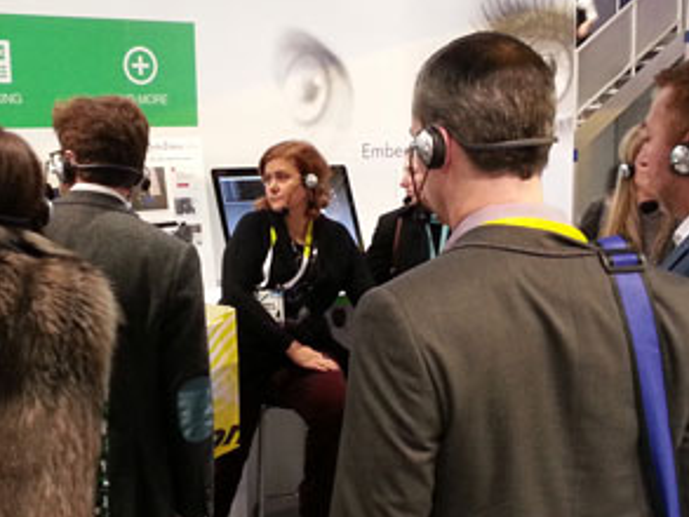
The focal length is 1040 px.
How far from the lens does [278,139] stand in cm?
524

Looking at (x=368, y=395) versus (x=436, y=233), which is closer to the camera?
(x=368, y=395)

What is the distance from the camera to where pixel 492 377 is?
4.43 ft

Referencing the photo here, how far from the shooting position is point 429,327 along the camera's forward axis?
4.35ft

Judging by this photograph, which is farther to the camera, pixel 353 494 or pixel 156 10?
pixel 156 10

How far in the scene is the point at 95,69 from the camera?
15.1 feet

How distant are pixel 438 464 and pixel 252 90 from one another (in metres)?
3.94

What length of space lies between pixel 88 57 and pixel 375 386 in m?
3.61

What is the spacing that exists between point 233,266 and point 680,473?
2564 millimetres

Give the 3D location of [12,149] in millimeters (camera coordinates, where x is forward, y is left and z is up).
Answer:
(1866, 610, 202)

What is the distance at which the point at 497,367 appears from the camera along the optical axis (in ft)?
4.44

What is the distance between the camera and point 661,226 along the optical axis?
3474 millimetres

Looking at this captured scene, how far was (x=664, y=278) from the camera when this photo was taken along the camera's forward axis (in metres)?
1.52

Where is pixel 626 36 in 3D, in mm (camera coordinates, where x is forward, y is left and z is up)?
(11542, -3019, 2391)

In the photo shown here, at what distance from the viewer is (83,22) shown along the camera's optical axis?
457cm

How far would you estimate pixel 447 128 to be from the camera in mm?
1440

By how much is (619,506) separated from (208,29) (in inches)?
154

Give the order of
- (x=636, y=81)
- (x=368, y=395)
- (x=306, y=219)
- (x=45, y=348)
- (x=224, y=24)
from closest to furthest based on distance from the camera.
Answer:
(x=368, y=395) < (x=45, y=348) < (x=306, y=219) < (x=224, y=24) < (x=636, y=81)

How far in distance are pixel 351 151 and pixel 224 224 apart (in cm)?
93

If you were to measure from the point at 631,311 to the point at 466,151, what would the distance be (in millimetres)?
308

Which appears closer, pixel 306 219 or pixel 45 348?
pixel 45 348

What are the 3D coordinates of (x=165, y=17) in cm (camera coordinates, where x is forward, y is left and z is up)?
(480, 83, 112)

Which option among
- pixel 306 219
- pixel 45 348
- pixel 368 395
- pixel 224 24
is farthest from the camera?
pixel 224 24
